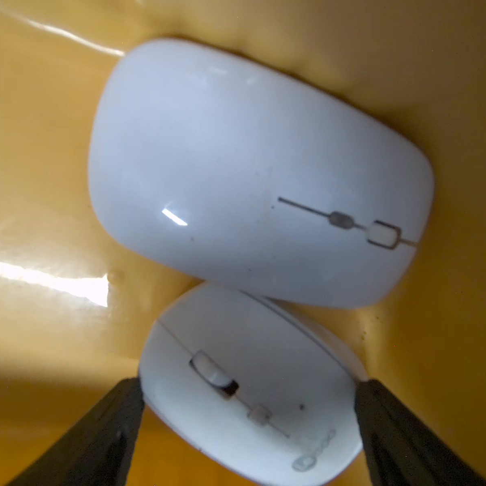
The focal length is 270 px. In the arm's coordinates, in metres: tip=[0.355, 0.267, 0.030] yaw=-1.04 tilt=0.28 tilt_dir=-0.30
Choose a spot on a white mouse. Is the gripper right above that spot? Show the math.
White mouse: pixel (251, 183)
Going straight down, the gripper lands at: (255, 394)
Error right in the image ≈ -0.003 m
Error up in the image ≈ 0.069 m
Image right, in the arm's axes = (cos(yaw), sin(yaw)) = (cos(-1.04), sin(-1.04)) = (0.506, -0.862)
Image up, in the arm's axes = (-sin(yaw), cos(yaw)) = (0.862, 0.506)
Move = error right × image right + error up × image up = -0.003 × (0.506, -0.862) + 0.069 × (0.862, 0.506) = (0.058, 0.037) m
New position = tip + move = (0.355, 0.267) + (0.058, 0.037) = (0.413, 0.304) m
Length of the move = √(0.058² + 0.037²) = 0.069 m
Lined up (within 0.02 m)? 0.069 ≥ 0.02, so no
